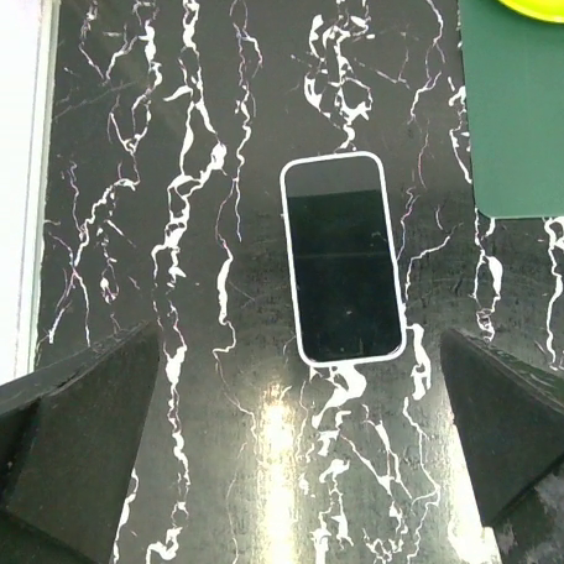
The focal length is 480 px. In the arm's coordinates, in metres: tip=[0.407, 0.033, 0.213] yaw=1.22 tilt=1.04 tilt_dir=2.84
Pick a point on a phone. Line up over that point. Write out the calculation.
Phone: pixel (349, 309)
Going straight down, the gripper lands at: (328, 345)
Gap right in the image ≈ 0.014 m
Gap up in the image ≈ 0.024 m
Image right, in the arm's axes = (cos(yaw), sin(yaw)) = (cos(1.22), sin(1.22)) = (0.344, 0.939)
Image up, in the arm's axes = (-sin(yaw), cos(yaw)) = (-0.939, 0.344)
Move = gap right · image right + gap up · image up = 0.014 · (0.344, 0.939) + 0.024 · (-0.939, 0.344) = (-0.018, 0.021) m
New position = tip + move = (0.407, 0.033) + (-0.018, 0.021) = (0.389, 0.054) m
Length of the move = √((-0.018)² + 0.021²) = 0.028 m
Lined up before the move (within 0.02 m)? 0.028 ≥ 0.02, so no
